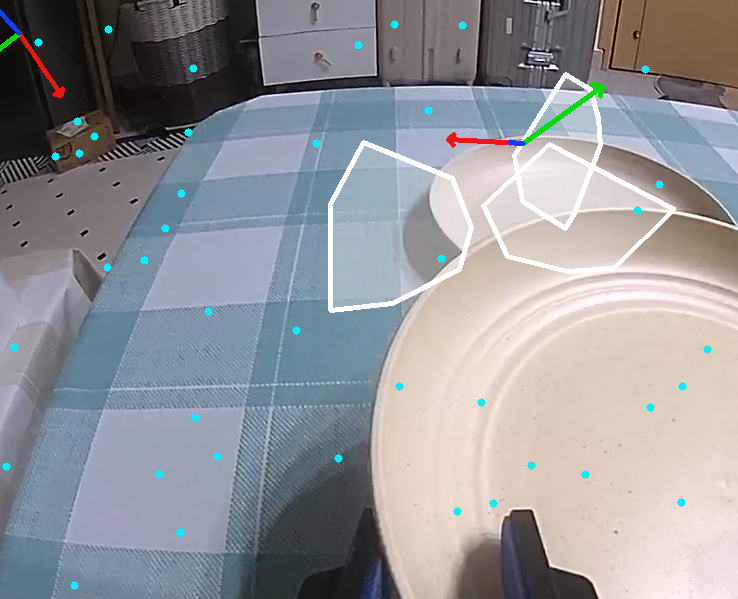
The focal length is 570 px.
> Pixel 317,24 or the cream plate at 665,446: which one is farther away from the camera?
The more distant is pixel 317,24.
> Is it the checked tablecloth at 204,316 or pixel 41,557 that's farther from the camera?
the checked tablecloth at 204,316
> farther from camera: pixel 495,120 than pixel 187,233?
yes
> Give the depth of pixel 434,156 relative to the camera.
Approximately 20.3in.
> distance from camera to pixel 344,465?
Roughly 10.5in from the viewpoint.
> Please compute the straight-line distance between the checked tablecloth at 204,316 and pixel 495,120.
Best guess: 15.1in.
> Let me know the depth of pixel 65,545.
Pixel 65,545 sits about 9.3in away.
